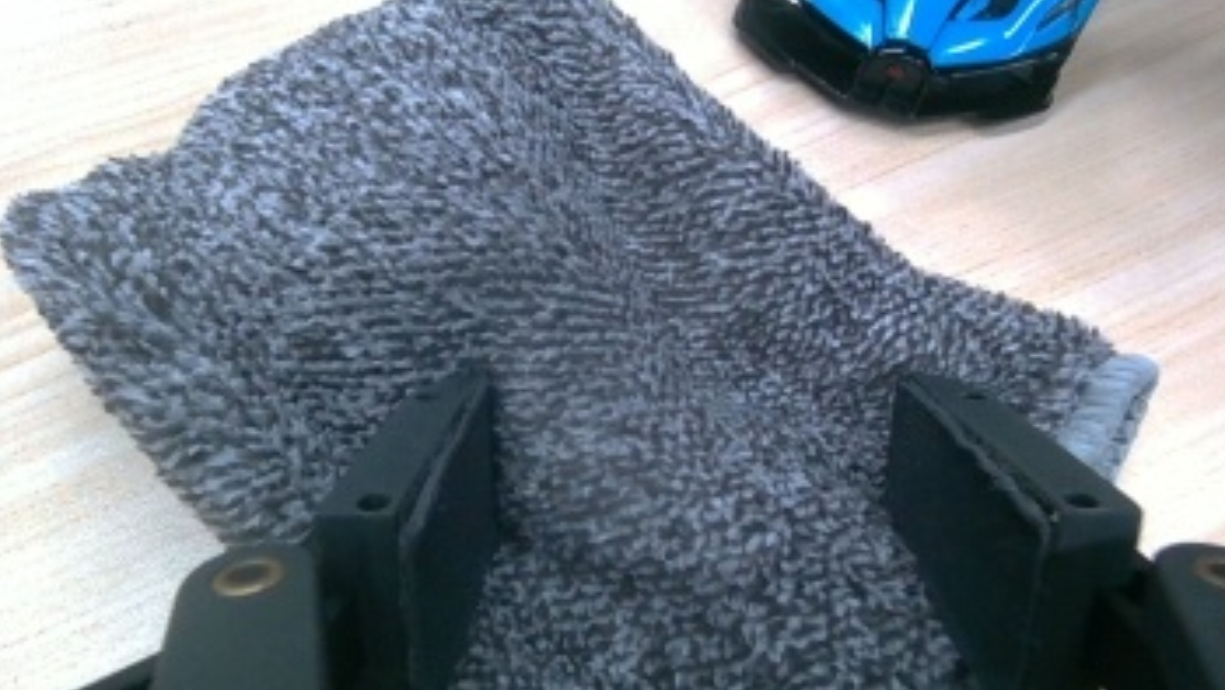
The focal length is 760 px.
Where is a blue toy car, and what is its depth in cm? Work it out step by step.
Pixel: (915, 36)
Edges: (747, 38), (1072, 38)
Size in pixels = 1072 − 747 = 325 px
Actual size ≈ 6.3 cm
Distance from the camera = focal length × actual size / size in pixels = 760 × 6.3 / 325 = 14.7 cm
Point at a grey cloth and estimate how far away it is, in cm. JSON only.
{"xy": [463, 187], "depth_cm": 9.9}
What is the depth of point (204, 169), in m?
0.096
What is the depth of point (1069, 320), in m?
0.110
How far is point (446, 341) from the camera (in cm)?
9.3
